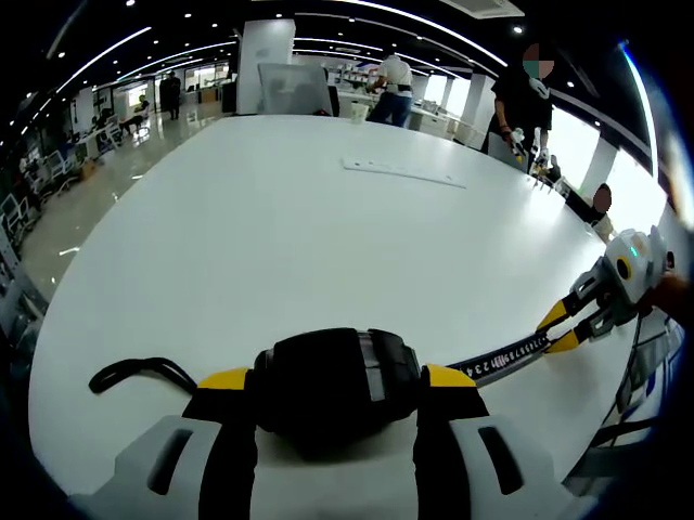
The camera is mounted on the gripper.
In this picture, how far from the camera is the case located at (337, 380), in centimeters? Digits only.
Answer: 7.5
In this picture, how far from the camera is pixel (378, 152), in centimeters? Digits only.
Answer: 54.8
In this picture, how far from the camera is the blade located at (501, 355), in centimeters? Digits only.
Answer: 16.8
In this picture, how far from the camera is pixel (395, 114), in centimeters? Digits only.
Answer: 231.3
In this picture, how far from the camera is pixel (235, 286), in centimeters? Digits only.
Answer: 20.1
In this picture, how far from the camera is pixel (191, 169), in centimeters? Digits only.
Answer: 37.2
